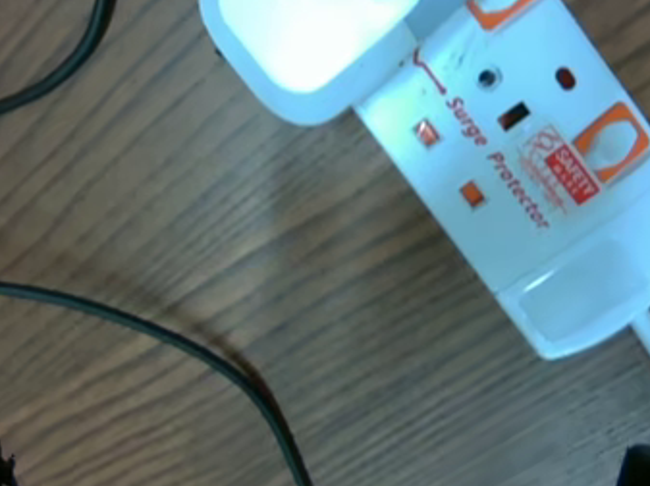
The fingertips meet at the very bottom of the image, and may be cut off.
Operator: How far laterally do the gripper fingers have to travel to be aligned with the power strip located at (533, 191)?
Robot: Right: 2.5 inches.
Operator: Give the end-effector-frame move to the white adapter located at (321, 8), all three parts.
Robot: Right: 0.0 inches, up: 2.4 inches, forward: 3.6 inches.
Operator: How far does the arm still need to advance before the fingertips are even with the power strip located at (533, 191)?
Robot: Approx. 4.1 inches.
